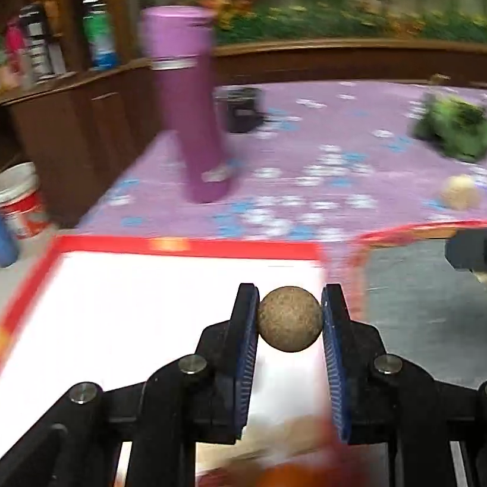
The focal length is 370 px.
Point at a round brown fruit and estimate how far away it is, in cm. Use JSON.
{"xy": [290, 319], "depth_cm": 11.0}
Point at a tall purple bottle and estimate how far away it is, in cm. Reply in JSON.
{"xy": [189, 106], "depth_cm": 36.0}
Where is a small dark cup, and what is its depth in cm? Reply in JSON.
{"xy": [241, 109], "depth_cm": 55.7}
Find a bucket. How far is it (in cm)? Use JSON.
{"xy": [20, 201], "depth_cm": 147.6}
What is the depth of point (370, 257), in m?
0.315
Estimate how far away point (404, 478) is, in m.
0.048
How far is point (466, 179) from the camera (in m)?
0.365
